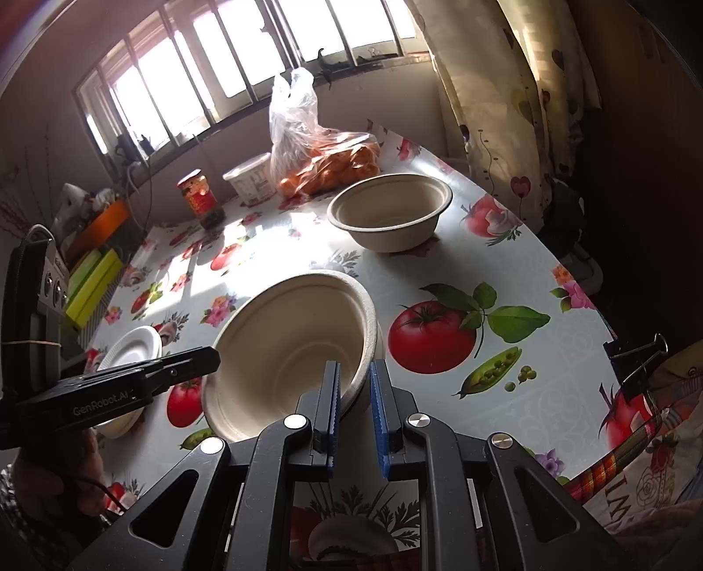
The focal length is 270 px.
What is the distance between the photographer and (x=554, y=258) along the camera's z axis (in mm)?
196

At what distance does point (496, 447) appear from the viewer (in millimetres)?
61

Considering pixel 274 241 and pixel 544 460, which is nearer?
pixel 544 460

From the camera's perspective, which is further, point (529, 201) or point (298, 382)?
point (529, 201)

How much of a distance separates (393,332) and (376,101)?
2.165 ft

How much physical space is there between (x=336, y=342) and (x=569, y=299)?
0.20 m

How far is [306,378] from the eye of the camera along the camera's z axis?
192mm

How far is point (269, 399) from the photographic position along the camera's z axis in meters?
0.18

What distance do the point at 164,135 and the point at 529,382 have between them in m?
1.00

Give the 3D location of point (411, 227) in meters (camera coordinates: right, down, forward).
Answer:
(0.052, -0.060, 0.221)

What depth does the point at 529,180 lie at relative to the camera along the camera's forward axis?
38.8 cm

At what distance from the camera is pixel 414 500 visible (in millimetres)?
122

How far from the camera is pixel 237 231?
0.47 m

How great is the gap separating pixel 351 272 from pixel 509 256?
0.536ft

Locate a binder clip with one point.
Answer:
(637,356)

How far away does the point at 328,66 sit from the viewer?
1.759ft

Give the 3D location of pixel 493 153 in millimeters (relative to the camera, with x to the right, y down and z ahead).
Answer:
(271, -275, 407)
